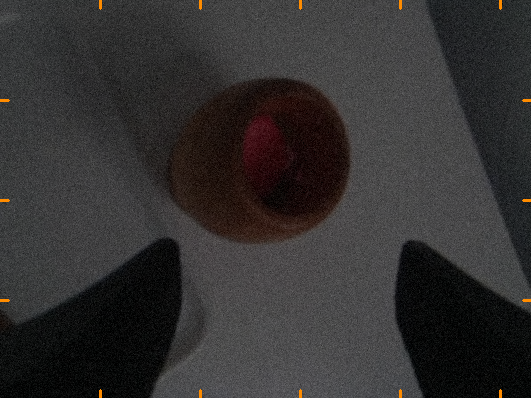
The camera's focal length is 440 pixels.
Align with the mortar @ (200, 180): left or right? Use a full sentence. Relative to the gripper, the mortar @ (200, 180) is on the left.
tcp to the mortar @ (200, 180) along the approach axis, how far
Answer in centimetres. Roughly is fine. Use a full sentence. To be level with the mortar @ (200, 180), the gripper must still advance 14 centimetres.
